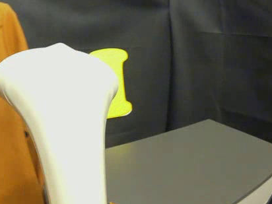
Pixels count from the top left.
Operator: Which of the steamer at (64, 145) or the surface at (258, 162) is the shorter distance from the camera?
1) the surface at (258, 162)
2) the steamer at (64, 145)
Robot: 2)
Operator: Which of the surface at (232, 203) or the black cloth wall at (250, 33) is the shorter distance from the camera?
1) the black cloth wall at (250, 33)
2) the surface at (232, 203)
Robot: 2)
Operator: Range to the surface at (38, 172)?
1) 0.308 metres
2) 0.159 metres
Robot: 1)
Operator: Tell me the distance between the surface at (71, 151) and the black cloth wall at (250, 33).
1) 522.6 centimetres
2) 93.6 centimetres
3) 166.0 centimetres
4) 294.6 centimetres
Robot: 2)
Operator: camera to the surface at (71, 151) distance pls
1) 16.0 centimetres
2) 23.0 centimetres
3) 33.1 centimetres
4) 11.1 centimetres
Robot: 4)
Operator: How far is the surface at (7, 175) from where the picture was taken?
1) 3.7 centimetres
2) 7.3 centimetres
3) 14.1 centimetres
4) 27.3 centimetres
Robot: 4)
